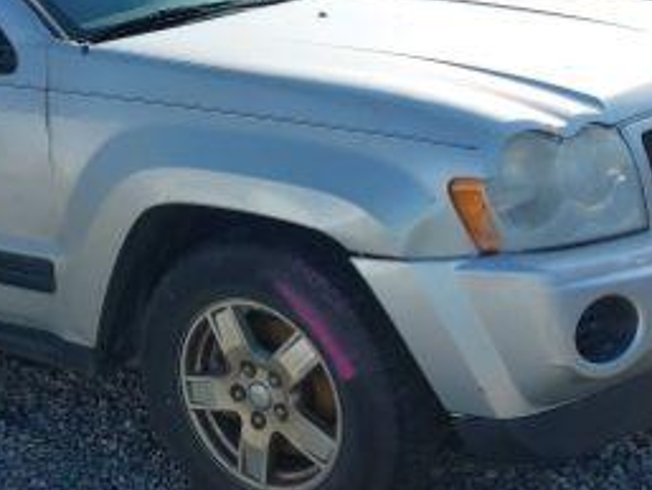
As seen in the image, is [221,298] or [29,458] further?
[29,458]

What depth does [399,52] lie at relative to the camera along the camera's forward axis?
337cm

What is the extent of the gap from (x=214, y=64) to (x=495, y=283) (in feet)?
3.06

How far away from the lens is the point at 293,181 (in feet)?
10.0

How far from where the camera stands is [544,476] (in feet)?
12.1

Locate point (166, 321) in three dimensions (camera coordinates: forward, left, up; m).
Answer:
(3.36, 0.42, -0.20)

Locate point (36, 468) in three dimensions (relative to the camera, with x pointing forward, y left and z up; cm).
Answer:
(393, 89, -69)

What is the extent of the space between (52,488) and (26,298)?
1.93 feet

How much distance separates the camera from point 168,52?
3400 millimetres

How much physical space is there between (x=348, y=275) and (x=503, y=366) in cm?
44

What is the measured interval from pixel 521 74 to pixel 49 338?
1.53 m

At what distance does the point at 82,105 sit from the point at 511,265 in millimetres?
1242

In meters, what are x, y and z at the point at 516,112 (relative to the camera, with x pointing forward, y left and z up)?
(3.01, -0.43, 0.30)

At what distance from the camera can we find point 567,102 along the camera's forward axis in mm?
3109

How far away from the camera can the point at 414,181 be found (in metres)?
2.95

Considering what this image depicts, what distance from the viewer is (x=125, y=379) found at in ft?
14.8

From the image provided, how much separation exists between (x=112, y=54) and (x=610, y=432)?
1.58m

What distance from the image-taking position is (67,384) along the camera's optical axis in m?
4.50

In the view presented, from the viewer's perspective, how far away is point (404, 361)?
3.18 meters

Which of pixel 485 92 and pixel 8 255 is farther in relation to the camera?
pixel 8 255

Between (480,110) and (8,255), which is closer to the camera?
(480,110)
